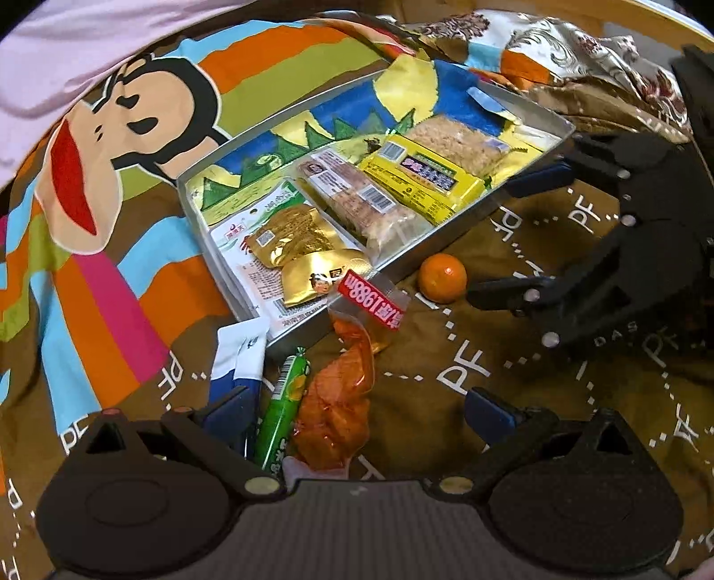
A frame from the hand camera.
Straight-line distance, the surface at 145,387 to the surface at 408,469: 19.5 centimetres.
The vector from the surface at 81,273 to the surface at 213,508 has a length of 33.8 centimetres.
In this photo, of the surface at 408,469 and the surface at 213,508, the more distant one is the surface at 408,469.
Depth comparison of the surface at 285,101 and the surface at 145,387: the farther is the surface at 285,101.
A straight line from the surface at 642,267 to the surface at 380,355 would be 15.2 centimetres long.
